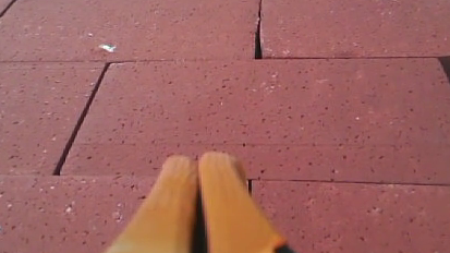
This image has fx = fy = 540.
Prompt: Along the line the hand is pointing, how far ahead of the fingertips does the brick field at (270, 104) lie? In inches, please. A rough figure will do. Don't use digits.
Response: Eight inches

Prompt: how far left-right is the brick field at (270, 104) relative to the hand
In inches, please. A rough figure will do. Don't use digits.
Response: Two inches right

